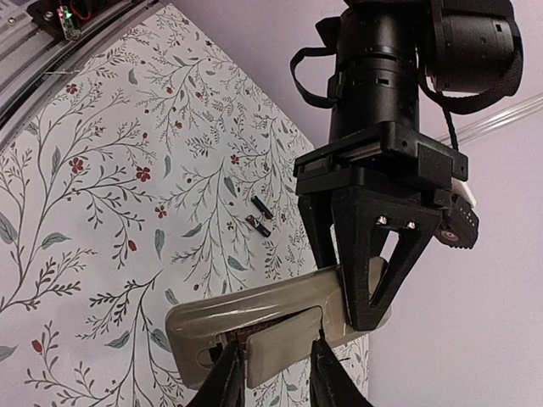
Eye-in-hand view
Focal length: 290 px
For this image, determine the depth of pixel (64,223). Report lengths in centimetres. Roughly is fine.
That's 21 cm.
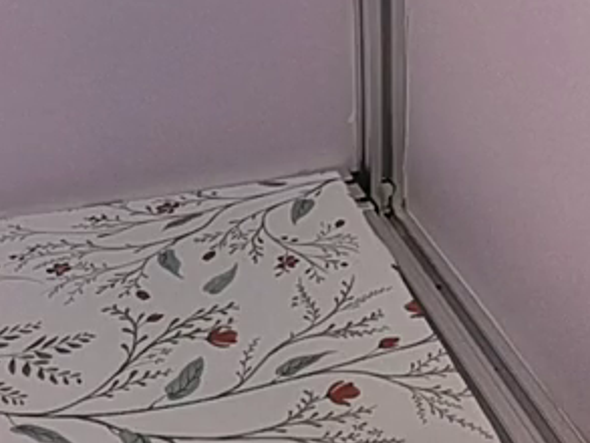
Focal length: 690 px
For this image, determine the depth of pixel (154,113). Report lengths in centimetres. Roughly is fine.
That's 49 cm.
